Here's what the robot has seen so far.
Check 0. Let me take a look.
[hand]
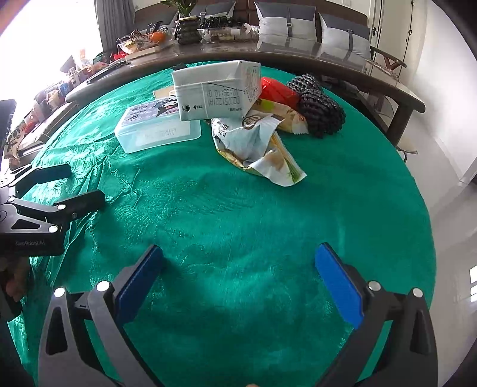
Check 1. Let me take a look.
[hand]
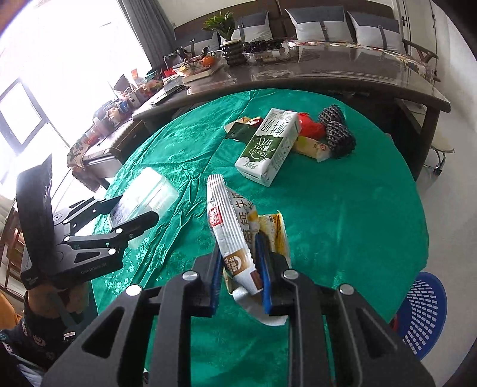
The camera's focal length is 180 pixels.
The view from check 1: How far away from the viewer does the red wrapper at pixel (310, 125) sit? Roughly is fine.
0.28 m.

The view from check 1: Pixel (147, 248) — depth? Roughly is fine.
0.25 m.

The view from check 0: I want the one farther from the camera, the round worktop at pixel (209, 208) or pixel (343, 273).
The round worktop at pixel (209, 208).

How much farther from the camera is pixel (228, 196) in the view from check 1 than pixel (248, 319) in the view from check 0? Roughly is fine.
0.04 m.

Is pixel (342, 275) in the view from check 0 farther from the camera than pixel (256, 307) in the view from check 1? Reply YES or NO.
NO.

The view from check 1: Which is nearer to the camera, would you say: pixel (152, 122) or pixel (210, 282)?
Pixel (210, 282).

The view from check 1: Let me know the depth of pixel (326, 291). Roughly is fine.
0.07 m.

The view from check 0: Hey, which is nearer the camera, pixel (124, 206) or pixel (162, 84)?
Pixel (124, 206).

